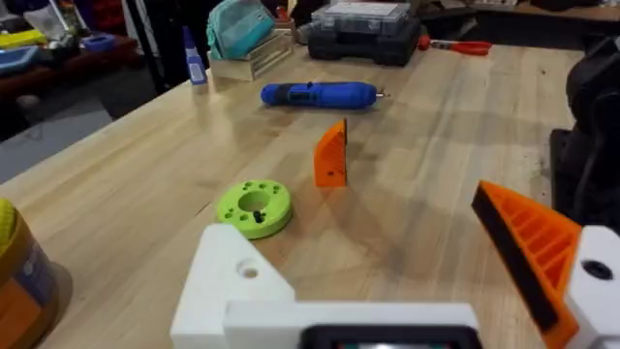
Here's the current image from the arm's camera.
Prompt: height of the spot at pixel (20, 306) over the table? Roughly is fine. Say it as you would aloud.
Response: fifty-one millimetres

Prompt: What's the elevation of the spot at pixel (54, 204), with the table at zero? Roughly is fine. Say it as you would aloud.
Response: zero millimetres

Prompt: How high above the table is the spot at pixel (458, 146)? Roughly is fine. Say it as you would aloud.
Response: zero millimetres

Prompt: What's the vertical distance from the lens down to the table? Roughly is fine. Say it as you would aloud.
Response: two hundred ninety-six millimetres

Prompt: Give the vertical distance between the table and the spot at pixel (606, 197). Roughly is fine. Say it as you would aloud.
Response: forty-one millimetres

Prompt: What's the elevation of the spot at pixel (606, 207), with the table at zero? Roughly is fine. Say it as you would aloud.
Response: thirty-four millimetres

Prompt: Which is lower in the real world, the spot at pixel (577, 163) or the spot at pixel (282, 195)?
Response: the spot at pixel (282, 195)

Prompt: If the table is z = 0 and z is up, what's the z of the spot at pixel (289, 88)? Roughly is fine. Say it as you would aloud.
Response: thirty-seven millimetres

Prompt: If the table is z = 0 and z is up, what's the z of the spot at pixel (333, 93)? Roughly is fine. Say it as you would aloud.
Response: thirty-six millimetres

